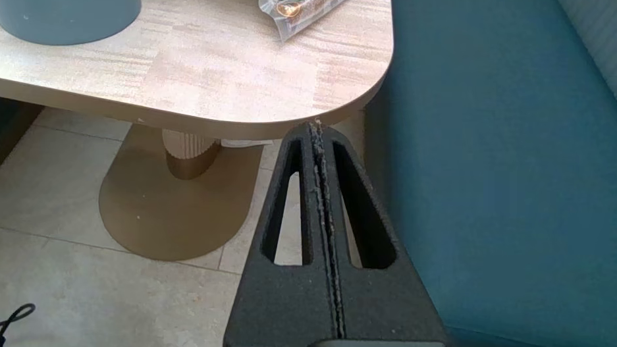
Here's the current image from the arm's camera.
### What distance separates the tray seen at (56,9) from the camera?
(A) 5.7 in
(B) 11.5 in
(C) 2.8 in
(B)

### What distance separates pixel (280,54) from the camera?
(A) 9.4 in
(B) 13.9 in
(B)

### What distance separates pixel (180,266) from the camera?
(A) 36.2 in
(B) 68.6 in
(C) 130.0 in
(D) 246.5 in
(A)

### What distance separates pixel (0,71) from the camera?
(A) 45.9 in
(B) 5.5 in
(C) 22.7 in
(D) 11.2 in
(D)

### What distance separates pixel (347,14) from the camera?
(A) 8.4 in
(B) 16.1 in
(B)

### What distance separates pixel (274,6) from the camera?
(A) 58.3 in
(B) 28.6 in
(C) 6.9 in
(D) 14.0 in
(D)

